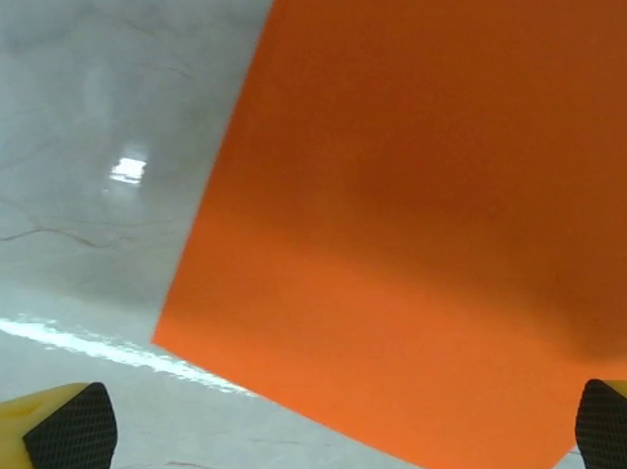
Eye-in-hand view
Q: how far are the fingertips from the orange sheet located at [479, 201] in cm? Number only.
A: 4.6
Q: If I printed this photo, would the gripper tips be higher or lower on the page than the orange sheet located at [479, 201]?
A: lower
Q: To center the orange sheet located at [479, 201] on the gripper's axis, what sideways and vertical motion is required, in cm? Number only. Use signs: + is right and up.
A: (2.6, 3.2)
